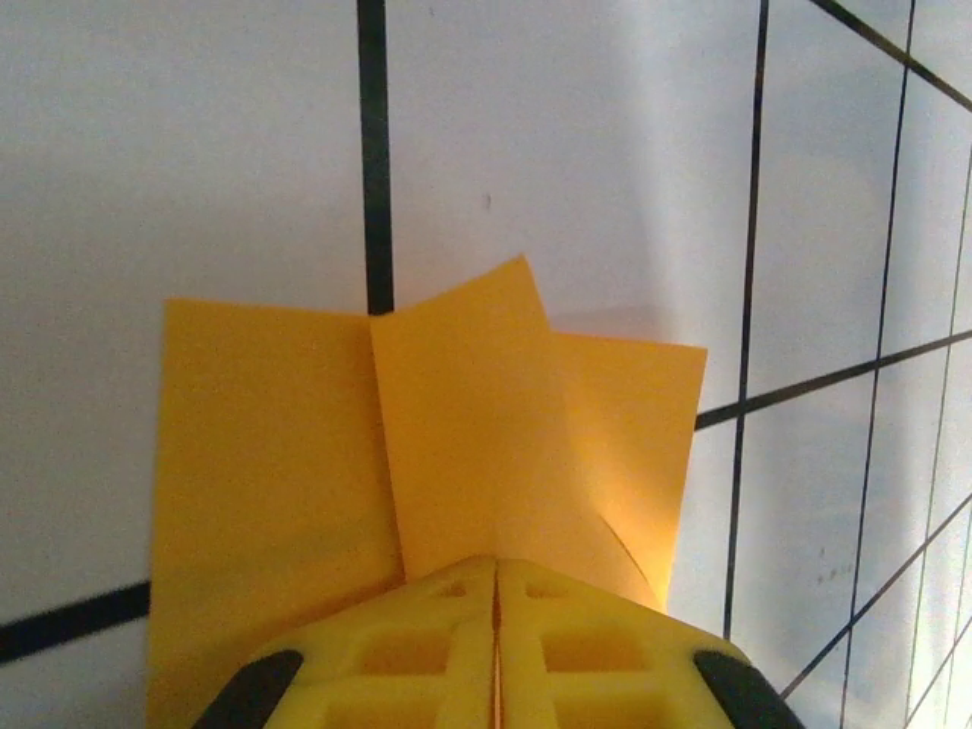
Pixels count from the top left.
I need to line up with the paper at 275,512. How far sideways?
0.03 metres left
